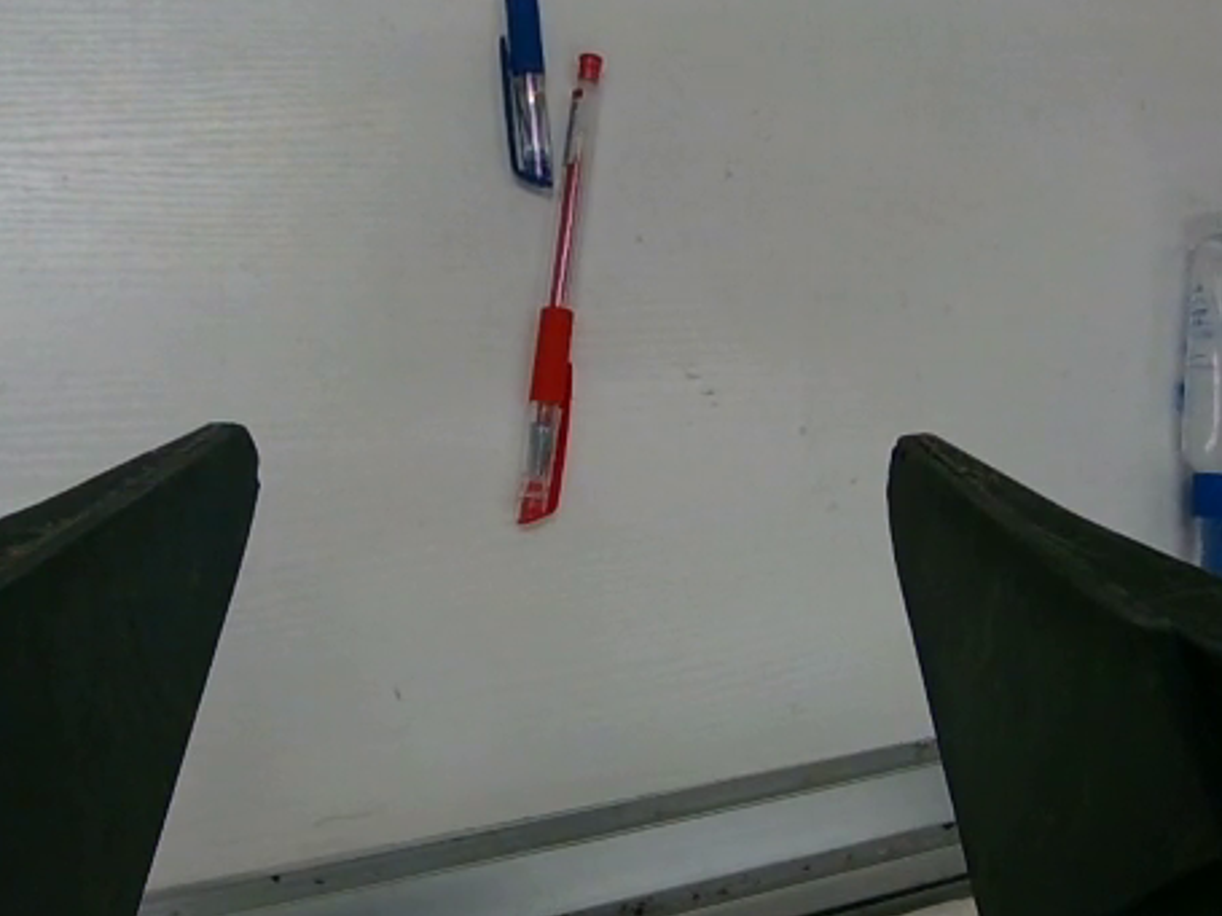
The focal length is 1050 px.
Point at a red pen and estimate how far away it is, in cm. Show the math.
Location: (551, 361)
Edge pixels: (538, 521), (585, 56)
Size in the image = sqrt((585 - 538)^2 + (521 - 56)^2) = 467 px
Physical size ≈ 14.6 cm
Depth = focal length * physical size / size in the image = 1050 * 14.6 / 467 = 32.8 cm
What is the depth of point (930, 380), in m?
0.36
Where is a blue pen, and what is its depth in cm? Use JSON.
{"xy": [522, 47], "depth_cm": 32.7}
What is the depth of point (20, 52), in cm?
29.0
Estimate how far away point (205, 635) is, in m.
0.13
